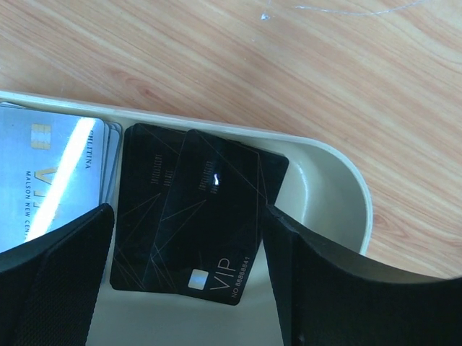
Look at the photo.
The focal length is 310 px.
Q: How close are the fingertips to the black card near (224, 185), distance-wise, in cm?
A: I estimate 2.3 cm.
Q: Do I correct left or right to get aligned with the pale silver credit card near (42, 147)?
A: I'm going with left.
Q: How much reach is still needed along the approach axis to get level with the pale silver credit card near (42, 147), in cm?
A: It's 2.0 cm.
